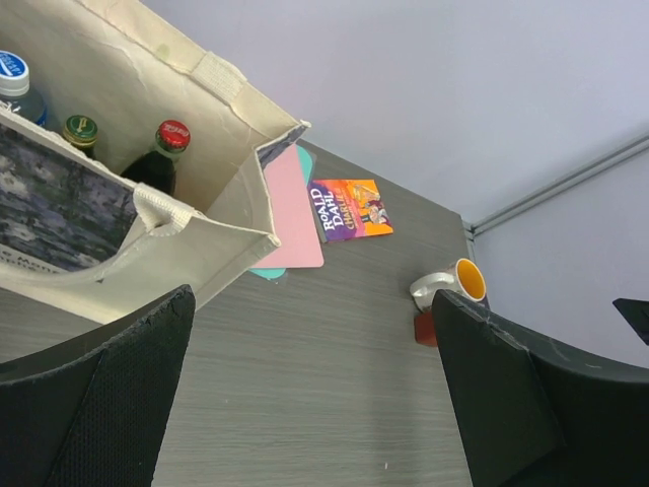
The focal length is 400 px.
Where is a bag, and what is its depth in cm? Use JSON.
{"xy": [106, 61], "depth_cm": 33.1}
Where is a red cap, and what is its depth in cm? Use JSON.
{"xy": [174, 134], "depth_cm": 34.8}
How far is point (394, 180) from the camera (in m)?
0.96
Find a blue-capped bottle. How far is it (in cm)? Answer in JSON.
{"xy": [25, 101], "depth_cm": 34.7}
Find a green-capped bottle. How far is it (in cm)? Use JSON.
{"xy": [79, 131], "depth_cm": 35.9}
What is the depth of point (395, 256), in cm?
85.3
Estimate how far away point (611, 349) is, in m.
0.80
